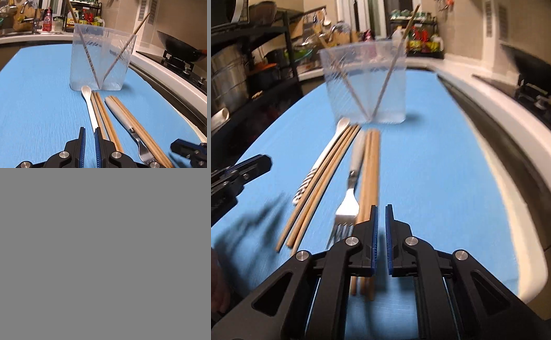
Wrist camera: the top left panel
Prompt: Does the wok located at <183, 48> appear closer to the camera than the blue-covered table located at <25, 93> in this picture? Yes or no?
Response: no

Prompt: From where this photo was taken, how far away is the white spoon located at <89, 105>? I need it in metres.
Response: ~0.240 metres

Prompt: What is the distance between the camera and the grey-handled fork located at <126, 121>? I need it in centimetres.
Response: ~21.2 centimetres

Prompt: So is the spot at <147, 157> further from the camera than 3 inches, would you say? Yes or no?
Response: yes

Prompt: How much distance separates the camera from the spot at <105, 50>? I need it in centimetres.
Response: ~27.9 centimetres

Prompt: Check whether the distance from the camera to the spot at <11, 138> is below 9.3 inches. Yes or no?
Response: yes

